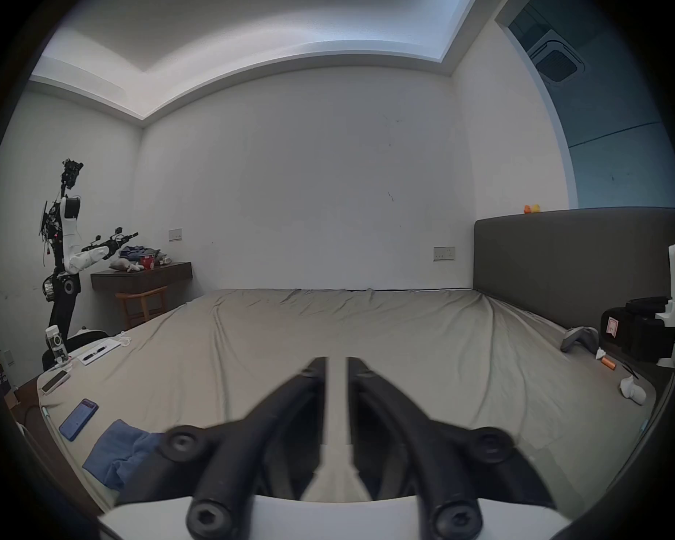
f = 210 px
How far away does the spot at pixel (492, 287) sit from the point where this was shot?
1.08 m.
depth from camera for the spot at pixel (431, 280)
1.39 m.
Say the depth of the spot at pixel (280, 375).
0.51 m.
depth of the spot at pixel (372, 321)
0.88 m.
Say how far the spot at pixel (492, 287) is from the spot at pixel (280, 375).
1.30 m.
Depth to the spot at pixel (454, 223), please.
1.33 m.
